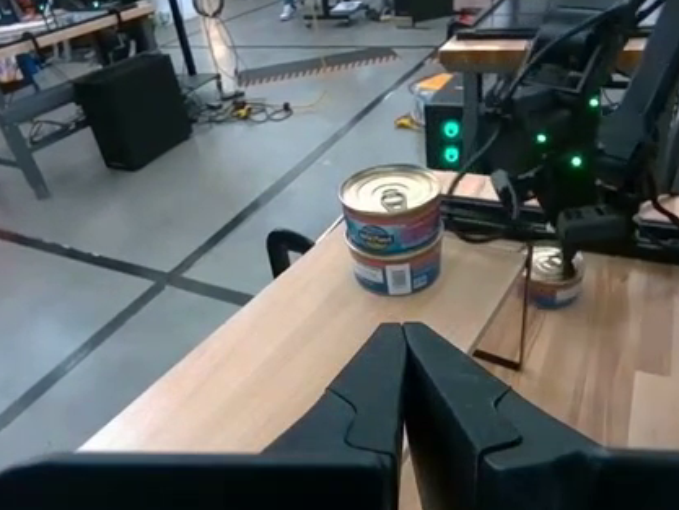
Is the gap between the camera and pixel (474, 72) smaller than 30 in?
No
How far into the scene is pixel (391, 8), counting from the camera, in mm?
5606 mm
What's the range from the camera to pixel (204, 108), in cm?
402.9 cm
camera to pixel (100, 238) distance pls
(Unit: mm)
2684 mm
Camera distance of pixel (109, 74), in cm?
322.5 cm
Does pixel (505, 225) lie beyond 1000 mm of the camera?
No
